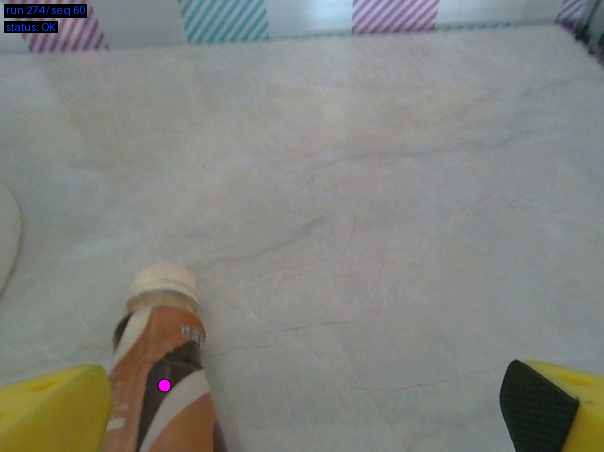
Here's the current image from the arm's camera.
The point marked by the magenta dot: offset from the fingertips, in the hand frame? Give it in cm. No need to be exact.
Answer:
left: 5 centimeters, down: 3 centimeters and forward: 3 centimeters
